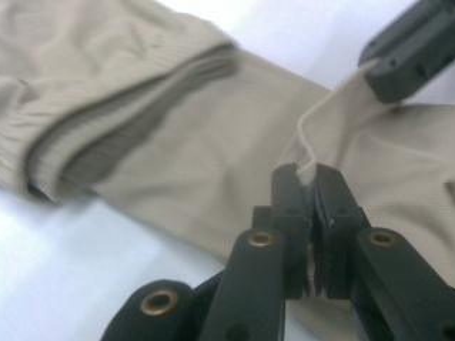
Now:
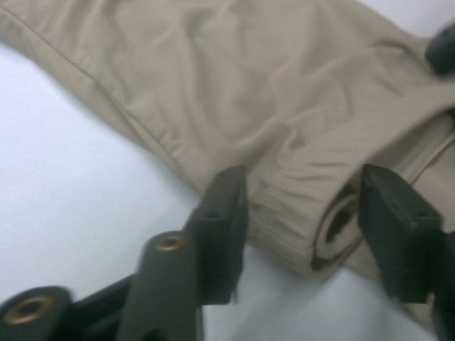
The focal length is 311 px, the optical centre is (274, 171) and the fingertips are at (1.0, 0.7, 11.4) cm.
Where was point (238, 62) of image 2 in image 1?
[2, 39]
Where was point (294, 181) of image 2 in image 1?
[13, 128]
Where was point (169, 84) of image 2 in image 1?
out of view
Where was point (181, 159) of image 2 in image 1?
out of view
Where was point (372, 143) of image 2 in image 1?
[85, 97]
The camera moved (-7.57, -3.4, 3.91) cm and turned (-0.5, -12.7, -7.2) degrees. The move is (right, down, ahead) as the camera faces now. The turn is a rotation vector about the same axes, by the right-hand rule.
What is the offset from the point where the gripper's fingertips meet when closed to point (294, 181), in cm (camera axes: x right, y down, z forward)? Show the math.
In image 1: (13, 128)
Lens distortion: small
Without the rotation = (13, 128) rotated by (0.5, 12.7, 7.2) degrees = (119, 107)
Disparity in x = 119 - 294 = -175 px
Pixels from centre = 119 - 274 = -155 px
Depth = (focal length * move right - pixels from centre * move ahead) / disparity = (311 * (-7.57) - (-155) * 3.91) / (-175) = (-2354.27 - (-606.05)) / (-175) = -1748.22 / (-175) = 10.0 cm
Right of the camera = (x - centre x) * depth / focal length = (294 - 274) * 10.0 / 311 = 0.6 cm
Down from the camera = (y - centre y) * depth / focal length = (181 - 171) * 10.0 / 311 = 0.3 cm
From the fingertips = (right, down, depth) - fingertips = (0.6, 0.3, 10.0) - (1.0, 0.7, 11.4) = (-0.4, -0.4, -1.4) cm
Would closing now pinch that exact spot? yes
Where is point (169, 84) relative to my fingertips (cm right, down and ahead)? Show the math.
In image 1: out of view, so can't triangulate
Estimated depth: about 15.1 cm
Right of the camera = (x - centre x) * depth / focal length = (169 - 274) * 15.1 / 311 = -5.1 cm
Down from the camera = (y - centre y) * depth / focal length = (84 - 171) * 15.1 / 311 = -4.2 cm
From the fingertips = (right, down, depth) - fingertips = (-5.1, -4.2, 15.1) - (1.0, 0.7, 11.4) = (-6.1, -4.9, 3.7) cm
Would closing now pinch that exact spot? no
